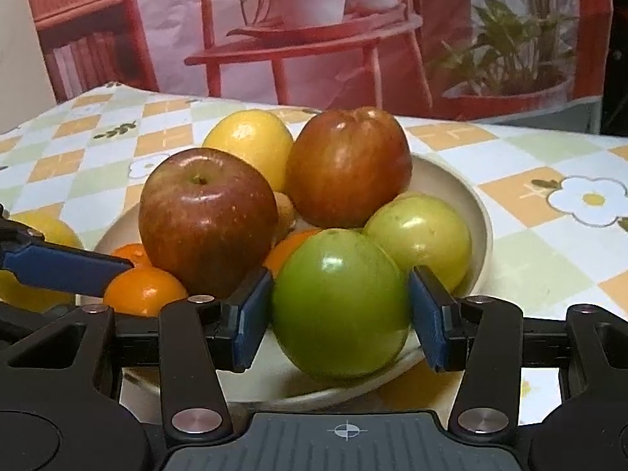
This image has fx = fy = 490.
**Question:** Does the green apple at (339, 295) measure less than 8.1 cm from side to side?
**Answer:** Yes

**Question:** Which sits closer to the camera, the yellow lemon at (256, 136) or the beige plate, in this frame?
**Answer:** The beige plate

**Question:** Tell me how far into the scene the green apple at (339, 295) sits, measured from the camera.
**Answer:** 12.4 cm

